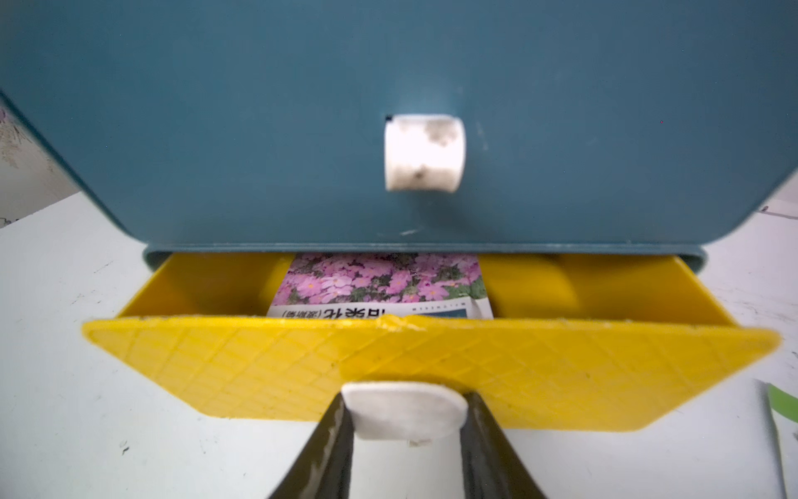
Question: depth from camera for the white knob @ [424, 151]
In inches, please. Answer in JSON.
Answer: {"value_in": 2.0}

